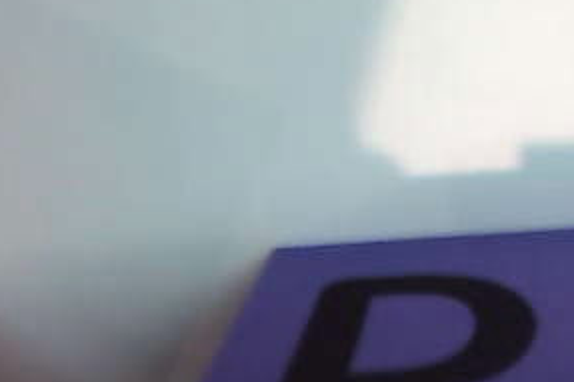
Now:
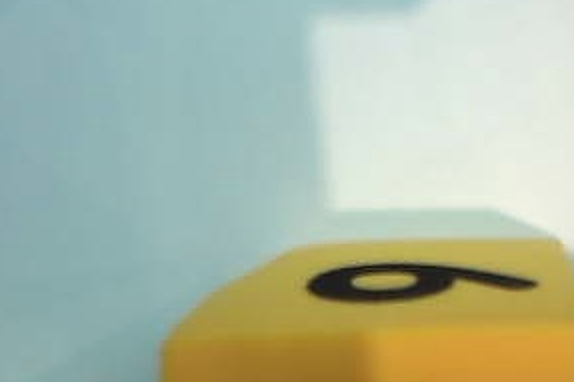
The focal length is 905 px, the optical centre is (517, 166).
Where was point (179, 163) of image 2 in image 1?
out of view
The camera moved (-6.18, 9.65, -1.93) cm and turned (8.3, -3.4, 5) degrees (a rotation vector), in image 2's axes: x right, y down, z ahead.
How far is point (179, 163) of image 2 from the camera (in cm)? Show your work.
Match in image 1: out of view, so can't triangulate
Estimated depth ≈ 14.9 cm
